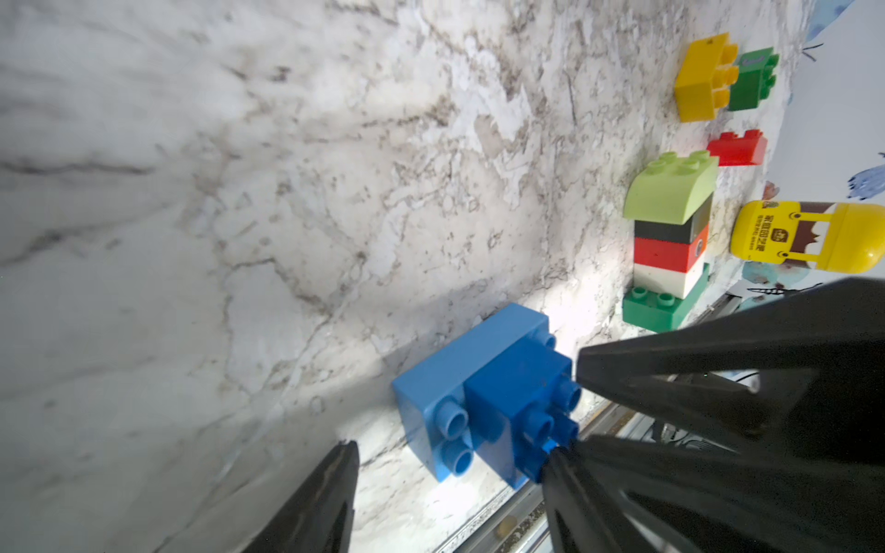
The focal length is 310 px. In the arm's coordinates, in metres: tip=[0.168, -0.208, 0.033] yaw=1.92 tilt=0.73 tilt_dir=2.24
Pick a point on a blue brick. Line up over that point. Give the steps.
Blue brick: at (440, 421)
Going straight down, the gripper lands at: (438, 449)
Error right in the picture ≈ 0.000 m
Error up in the picture ≈ 0.011 m
Picture right, in the arm's axes = (cos(yaw), sin(yaw)) = (cos(1.92), sin(1.92)) = (-0.342, 0.940)
Picture up, in the arm's axes = (-sin(yaw), cos(yaw)) = (-0.940, -0.342)
Move = error right × picture right + error up × picture up = 0.000 × (-0.342, 0.940) + 0.011 × (-0.940, -0.342) = (-0.010, -0.004) m
Goal = tip + move = (0.168, -0.208) + (-0.010, -0.004) = (0.158, -0.212) m
Distance to move = √((-0.010)² + (-0.004)²) = 0.011 m
Already lined up (within 0.02 m)? 0.011 < 0.02, so yes
